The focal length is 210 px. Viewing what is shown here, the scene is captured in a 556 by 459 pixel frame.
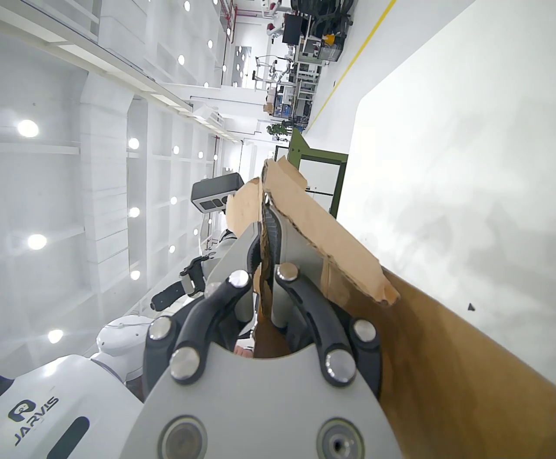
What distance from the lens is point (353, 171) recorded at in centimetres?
56.0

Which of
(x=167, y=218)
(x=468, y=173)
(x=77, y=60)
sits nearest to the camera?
(x=468, y=173)

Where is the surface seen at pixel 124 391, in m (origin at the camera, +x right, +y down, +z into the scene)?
(-0.262, 0.305, 0.352)

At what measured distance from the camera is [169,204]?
5.569 meters

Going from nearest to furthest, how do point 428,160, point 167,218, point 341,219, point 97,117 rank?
point 428,160
point 341,219
point 97,117
point 167,218

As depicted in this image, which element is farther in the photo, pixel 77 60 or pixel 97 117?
pixel 97 117

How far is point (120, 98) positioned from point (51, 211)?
96.09 inches

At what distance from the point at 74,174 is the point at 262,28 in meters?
6.579

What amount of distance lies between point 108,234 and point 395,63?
5.193m

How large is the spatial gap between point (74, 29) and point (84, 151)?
1853 millimetres

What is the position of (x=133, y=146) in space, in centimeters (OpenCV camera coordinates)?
(-298.4, -166.3, 446.2)

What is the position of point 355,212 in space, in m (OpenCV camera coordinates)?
(0.215, -0.025, 0.511)

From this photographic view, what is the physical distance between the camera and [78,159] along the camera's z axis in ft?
11.685

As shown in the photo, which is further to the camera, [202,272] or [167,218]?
[167,218]

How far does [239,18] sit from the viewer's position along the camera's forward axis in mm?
6100

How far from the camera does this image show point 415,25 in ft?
4.173

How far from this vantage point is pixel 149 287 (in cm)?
508.5

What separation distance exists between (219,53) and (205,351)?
820.8cm

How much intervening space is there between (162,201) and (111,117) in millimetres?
2128

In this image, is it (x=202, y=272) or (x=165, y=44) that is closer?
(x=202, y=272)

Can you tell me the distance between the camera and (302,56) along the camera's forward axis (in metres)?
4.022

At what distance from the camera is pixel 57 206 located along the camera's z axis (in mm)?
3348

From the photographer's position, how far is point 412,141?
31.2 cm
